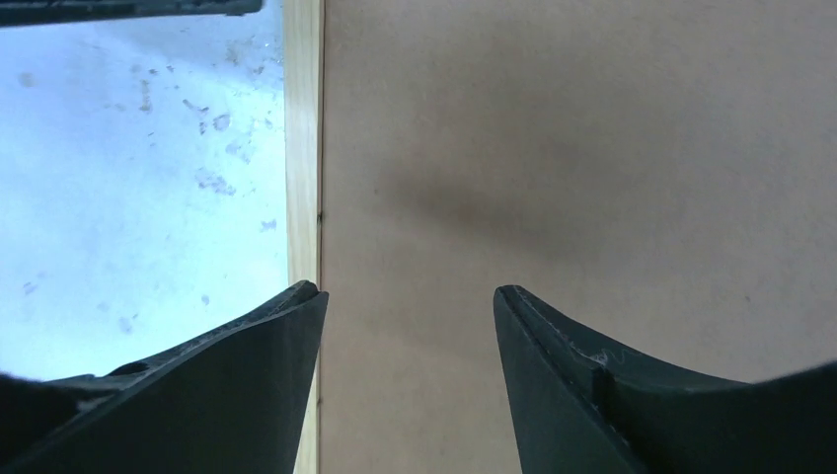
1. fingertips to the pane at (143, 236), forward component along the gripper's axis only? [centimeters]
7.2
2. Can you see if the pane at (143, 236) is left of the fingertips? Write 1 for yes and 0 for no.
1
